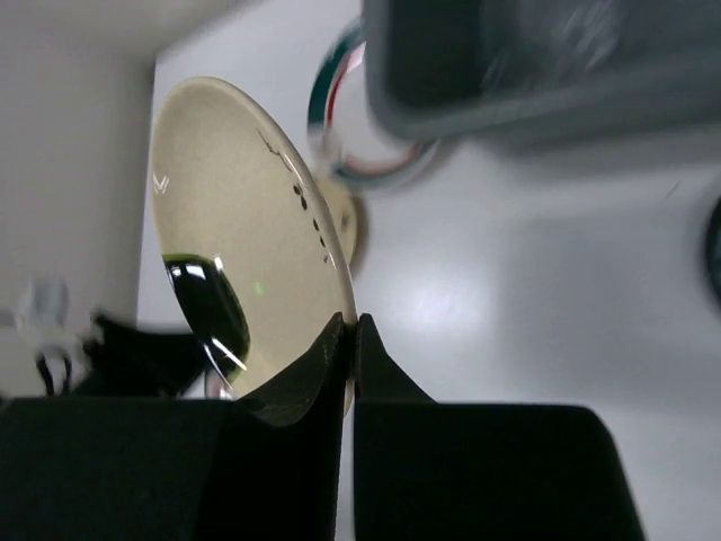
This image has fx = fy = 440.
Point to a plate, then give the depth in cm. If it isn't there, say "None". (249, 236), 19.4 cm
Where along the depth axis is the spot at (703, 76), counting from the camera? From where the picture was taken, the spot at (703, 76) is about 20.7 cm away.
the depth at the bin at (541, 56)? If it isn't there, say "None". The distance between the lens and the bin at (541, 56) is 36.4 cm.
